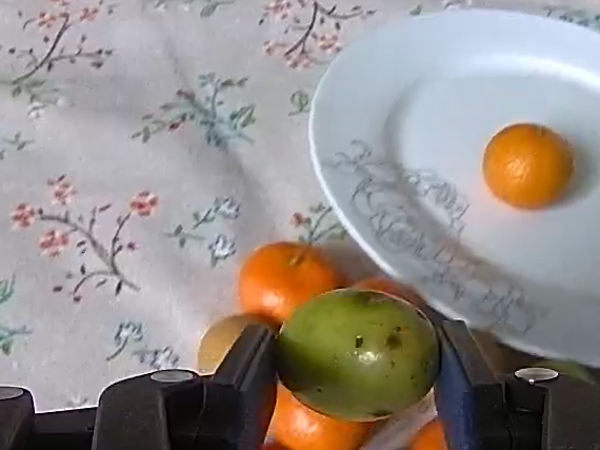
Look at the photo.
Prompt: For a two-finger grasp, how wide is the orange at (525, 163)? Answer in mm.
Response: 34 millimetres

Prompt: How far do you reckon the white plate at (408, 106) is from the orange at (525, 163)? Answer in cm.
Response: 7 centimetres

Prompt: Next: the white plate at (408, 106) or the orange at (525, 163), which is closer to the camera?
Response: The orange

